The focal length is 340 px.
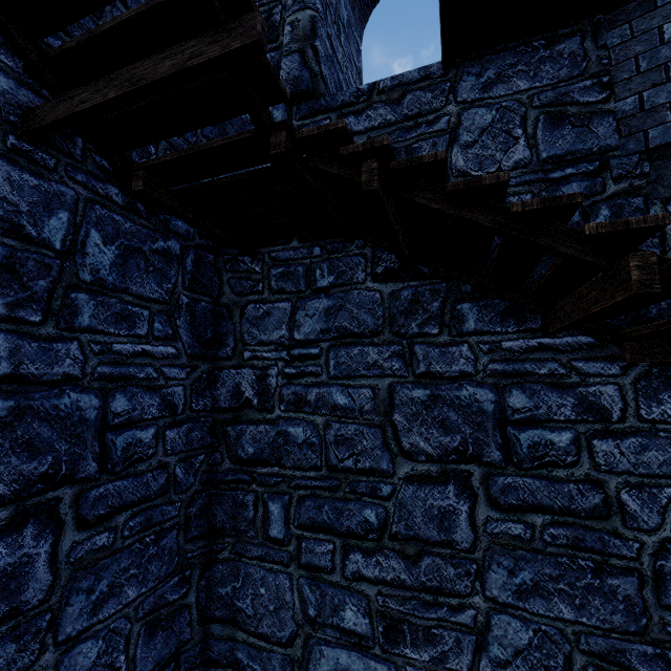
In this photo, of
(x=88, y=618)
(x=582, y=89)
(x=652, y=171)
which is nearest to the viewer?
(x=88, y=618)

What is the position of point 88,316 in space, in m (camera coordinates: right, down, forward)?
(-2.19, -0.17, 2.98)

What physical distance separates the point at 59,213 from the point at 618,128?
5.10m

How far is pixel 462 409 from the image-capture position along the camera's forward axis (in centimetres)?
338

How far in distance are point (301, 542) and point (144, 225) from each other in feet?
12.7

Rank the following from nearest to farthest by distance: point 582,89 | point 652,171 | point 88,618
point 88,618 → point 652,171 → point 582,89

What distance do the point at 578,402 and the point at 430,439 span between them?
1.38 meters

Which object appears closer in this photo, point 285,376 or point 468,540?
point 468,540

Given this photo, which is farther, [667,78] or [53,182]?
[667,78]

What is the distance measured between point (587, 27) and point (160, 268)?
16.7 ft

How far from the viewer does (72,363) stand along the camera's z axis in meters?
2.84

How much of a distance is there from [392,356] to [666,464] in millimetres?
2464

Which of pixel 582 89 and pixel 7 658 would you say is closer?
pixel 7 658

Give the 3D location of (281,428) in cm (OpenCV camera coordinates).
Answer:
(-65, 112, 404)

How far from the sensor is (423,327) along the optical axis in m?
3.61

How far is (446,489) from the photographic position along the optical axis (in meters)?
3.36

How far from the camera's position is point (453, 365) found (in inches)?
136

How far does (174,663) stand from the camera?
3656mm

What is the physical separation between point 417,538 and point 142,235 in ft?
13.9

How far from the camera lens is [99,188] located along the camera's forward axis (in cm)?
312

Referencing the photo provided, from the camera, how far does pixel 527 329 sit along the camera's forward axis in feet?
10.7

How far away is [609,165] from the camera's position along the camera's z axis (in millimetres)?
3186

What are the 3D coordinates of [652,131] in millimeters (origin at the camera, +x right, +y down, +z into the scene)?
(2880, -1852, 3047)
